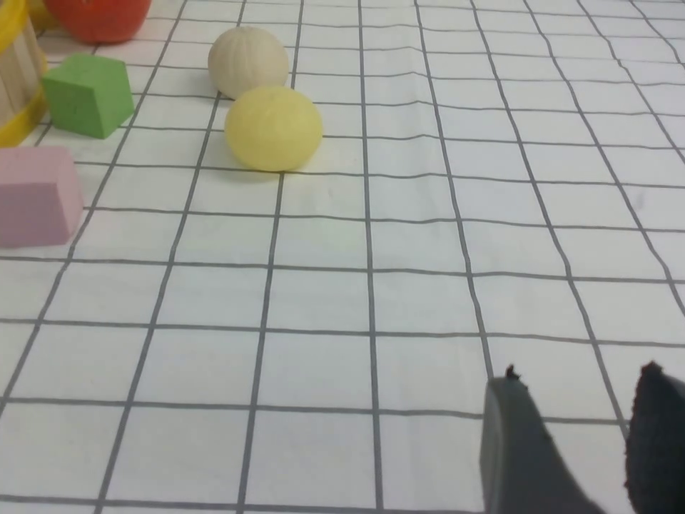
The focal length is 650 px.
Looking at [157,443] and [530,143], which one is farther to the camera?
[530,143]

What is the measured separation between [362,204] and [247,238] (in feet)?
0.219

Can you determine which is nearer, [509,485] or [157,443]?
[509,485]

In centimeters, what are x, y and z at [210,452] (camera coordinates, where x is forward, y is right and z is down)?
(23.5, -4.8, 7.2)

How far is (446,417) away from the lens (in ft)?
0.822

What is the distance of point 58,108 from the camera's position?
0.380 m

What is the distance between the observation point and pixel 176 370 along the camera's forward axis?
262 mm

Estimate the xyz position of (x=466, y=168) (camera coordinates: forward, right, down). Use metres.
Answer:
(0.377, 0.071, -0.051)

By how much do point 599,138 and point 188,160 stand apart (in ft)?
0.820

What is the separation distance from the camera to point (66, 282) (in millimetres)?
296

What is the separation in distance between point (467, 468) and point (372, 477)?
3.5 cm

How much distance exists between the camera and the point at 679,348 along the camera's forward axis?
0.923ft

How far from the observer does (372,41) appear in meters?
0.502

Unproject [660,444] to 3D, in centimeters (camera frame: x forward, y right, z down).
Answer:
(10.7, 5.2, 3.1)

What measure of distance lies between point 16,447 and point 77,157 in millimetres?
191

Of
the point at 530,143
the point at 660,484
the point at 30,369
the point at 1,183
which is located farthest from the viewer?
the point at 530,143

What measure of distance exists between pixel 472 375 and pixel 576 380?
4.2 cm

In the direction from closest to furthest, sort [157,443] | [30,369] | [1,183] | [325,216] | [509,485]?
[509,485], [157,443], [30,369], [1,183], [325,216]

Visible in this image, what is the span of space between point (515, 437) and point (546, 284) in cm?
23.0

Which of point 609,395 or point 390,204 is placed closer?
point 609,395

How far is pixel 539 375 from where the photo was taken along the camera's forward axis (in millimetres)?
267

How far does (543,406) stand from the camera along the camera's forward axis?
0.256 meters

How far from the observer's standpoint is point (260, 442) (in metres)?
0.239
